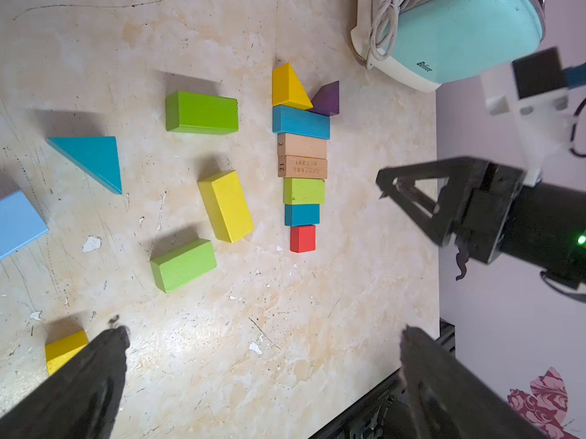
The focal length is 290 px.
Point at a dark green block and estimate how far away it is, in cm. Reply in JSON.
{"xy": [195, 112], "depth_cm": 25.5}
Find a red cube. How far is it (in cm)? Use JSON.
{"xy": [303, 234], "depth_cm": 35.7}
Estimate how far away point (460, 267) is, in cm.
67.6
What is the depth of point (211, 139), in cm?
29.8
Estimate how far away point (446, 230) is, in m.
0.225
